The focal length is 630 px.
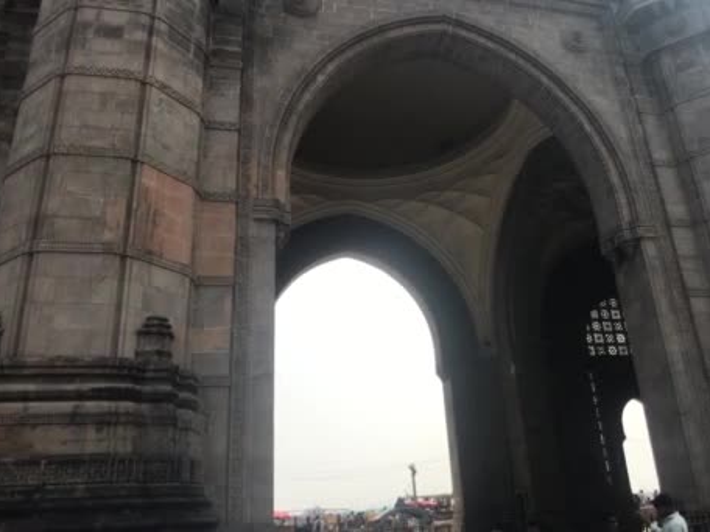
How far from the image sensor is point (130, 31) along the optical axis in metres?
8.48

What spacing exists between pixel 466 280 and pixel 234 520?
13.3 m

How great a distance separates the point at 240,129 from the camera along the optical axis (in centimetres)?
965

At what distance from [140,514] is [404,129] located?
14.6 meters

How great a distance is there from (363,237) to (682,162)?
1149 cm

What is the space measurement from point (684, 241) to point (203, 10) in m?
8.68

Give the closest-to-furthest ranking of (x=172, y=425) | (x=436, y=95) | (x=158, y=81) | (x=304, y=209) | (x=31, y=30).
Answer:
1. (x=172, y=425)
2. (x=158, y=81)
3. (x=31, y=30)
4. (x=436, y=95)
5. (x=304, y=209)

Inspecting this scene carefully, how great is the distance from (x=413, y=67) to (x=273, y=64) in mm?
6443

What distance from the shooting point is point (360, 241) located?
21008 millimetres

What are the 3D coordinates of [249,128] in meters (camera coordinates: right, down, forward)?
(-1.60, -2.12, 9.75)

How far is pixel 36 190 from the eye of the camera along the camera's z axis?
7546mm

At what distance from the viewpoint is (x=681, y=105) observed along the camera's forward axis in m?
11.2

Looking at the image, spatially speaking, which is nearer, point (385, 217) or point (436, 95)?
point (436, 95)

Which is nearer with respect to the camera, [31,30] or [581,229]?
[31,30]

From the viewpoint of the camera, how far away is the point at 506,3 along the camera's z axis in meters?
11.9

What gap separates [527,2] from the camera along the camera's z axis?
39.6 feet

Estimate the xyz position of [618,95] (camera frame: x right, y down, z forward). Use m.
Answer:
(4.99, -3.22, 11.59)

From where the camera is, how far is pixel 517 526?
51.6 ft

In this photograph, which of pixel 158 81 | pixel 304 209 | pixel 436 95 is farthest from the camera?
pixel 304 209

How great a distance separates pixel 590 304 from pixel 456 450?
23.1ft

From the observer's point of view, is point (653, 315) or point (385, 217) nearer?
point (653, 315)

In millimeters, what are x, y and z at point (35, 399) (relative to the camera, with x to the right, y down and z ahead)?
(-3135, 1308, 6363)

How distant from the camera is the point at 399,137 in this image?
18.9 m
